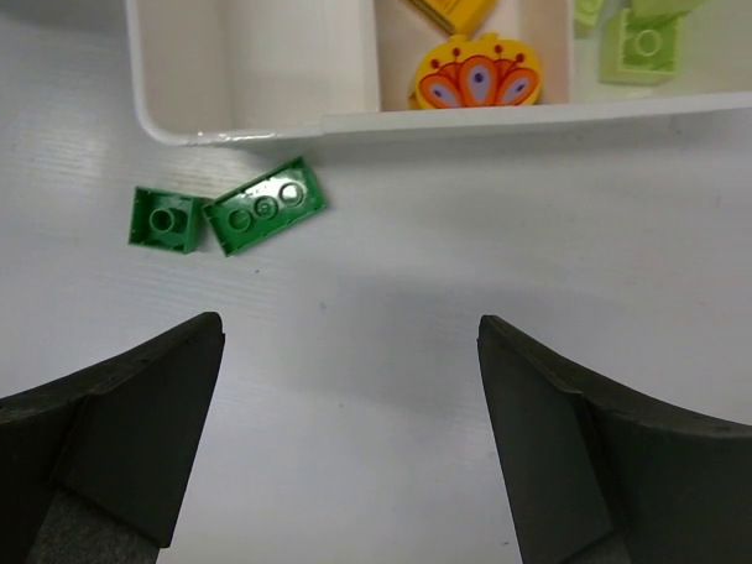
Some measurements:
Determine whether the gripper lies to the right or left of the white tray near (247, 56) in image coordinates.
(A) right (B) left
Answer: A
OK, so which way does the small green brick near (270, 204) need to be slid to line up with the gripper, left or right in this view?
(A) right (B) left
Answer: A
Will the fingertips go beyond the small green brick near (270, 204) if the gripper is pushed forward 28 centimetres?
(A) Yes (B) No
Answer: A
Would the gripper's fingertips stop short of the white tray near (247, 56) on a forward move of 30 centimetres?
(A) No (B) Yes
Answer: A
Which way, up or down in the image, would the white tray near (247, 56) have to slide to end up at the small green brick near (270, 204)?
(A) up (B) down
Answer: B
